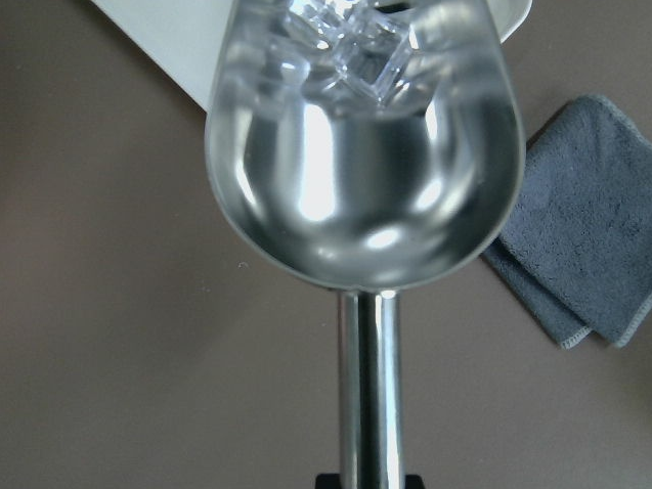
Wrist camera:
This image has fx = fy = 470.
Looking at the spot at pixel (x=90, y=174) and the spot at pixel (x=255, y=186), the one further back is the spot at pixel (x=90, y=174).
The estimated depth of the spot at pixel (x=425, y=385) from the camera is 12 in.
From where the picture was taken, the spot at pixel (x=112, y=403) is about 12 in away.
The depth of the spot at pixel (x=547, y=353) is 12 in.
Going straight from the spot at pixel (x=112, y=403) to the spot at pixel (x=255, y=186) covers 9 in.
